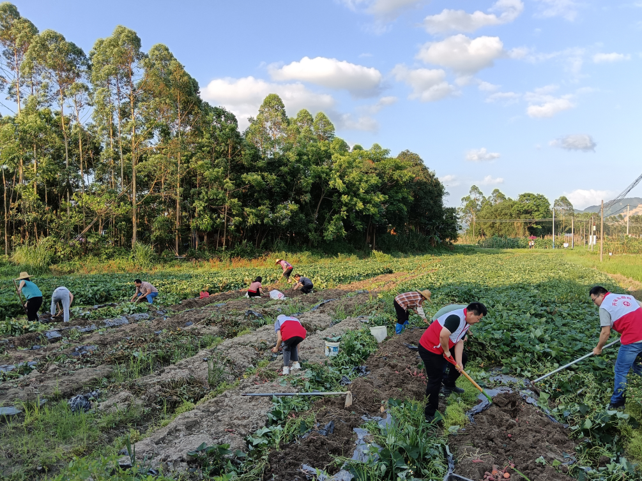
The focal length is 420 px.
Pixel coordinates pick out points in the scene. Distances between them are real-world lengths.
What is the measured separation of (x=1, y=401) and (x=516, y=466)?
20.7ft

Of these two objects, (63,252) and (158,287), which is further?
(63,252)

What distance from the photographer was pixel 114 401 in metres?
5.68

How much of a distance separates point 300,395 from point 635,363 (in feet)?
14.4

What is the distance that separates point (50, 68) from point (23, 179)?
20.5 feet

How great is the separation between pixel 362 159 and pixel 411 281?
21.3 meters

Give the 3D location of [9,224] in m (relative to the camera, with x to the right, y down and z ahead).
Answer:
(-17.61, -0.88, 24.12)

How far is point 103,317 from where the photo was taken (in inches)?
445

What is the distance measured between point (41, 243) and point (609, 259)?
34127 millimetres

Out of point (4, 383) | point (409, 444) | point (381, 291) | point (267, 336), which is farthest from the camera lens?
point (381, 291)

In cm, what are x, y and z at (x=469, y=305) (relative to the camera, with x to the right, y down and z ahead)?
(179, 78, 504)

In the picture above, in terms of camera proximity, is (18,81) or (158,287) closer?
(158,287)

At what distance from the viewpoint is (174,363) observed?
7.54 m

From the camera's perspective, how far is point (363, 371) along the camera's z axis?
6667mm

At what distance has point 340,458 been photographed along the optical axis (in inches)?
158

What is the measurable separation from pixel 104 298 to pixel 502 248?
2261 inches

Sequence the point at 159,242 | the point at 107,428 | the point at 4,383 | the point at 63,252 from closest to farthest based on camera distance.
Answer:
1. the point at 107,428
2. the point at 4,383
3. the point at 63,252
4. the point at 159,242

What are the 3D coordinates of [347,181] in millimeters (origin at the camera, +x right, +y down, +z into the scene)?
(1943, -4361, 31207)

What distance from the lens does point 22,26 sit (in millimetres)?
23049

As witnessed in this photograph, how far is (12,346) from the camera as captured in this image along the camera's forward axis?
8634 mm

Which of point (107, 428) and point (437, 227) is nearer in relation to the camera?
point (107, 428)

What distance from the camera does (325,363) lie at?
6.87 metres

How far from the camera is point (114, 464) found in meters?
3.20
